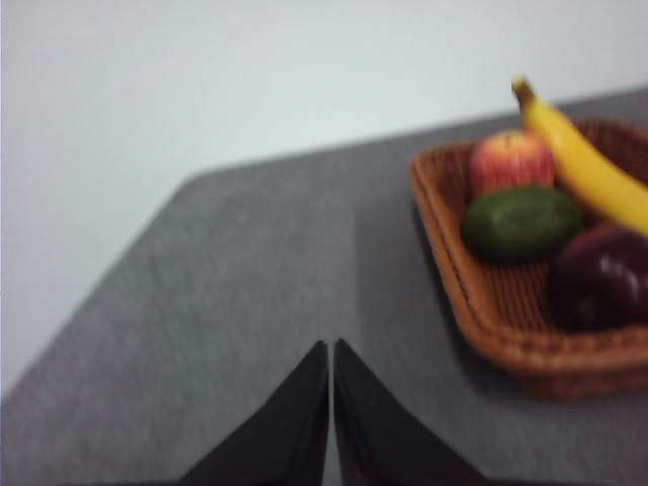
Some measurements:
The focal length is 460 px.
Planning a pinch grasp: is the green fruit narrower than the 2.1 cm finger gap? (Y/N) N.
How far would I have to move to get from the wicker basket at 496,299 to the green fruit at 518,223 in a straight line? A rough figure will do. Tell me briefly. 5 cm or so.
